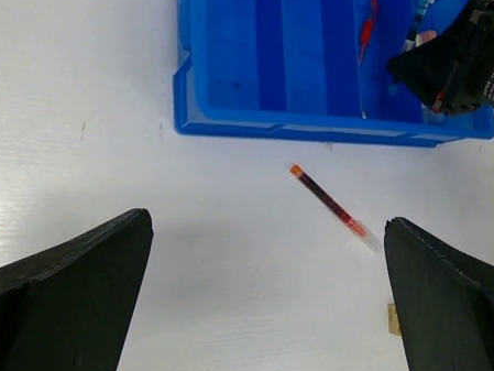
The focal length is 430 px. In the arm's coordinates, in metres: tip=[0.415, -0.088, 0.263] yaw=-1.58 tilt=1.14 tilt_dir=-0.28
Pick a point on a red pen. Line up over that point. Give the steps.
Red pen: pixel (329, 205)
Going straight down, the gripper lands at: (130, 241)
Gap right in the picture ≈ 0.200 m
Gap up in the picture ≈ 0.043 m
Picture right, in the arm's axes = (cos(yaw), sin(yaw)) = (cos(-1.58), sin(-1.58)) = (-0.009, -1.000)
Picture up, in the arm's axes = (-sin(yaw), cos(yaw)) = (1.000, -0.009)
Move = gap right · picture right + gap up · picture up = 0.200 · (-0.009, -1.000) + 0.043 · (1.000, -0.009) = (0.041, -0.200) m
New position = tip + move = (0.415, -0.088) + (0.041, -0.200) = (0.456, -0.288) m
Length of the move = √(0.041² + (-0.200)²) = 0.204 m
Lined up to begin with (within 0.02 m)? 0.204 ≥ 0.02, so no
